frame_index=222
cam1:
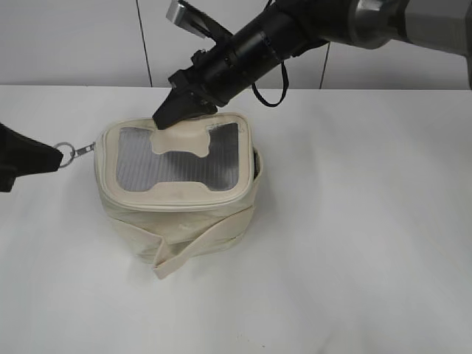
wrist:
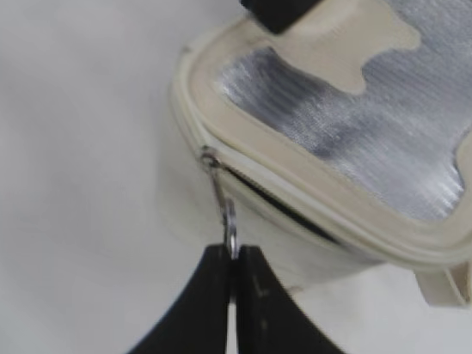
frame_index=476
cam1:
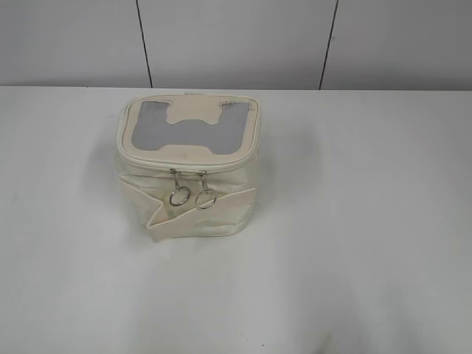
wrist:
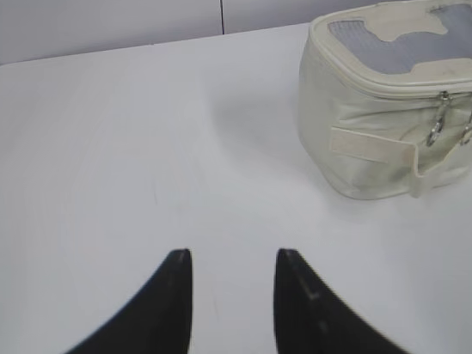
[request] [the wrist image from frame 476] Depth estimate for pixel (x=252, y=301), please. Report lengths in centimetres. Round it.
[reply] 36 cm
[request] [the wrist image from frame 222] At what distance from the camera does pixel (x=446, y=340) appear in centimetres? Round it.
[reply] 27 cm
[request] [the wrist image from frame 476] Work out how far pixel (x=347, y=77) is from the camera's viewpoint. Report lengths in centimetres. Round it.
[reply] 32 cm
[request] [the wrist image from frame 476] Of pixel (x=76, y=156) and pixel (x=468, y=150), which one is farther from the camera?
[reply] Pixel (x=76, y=156)
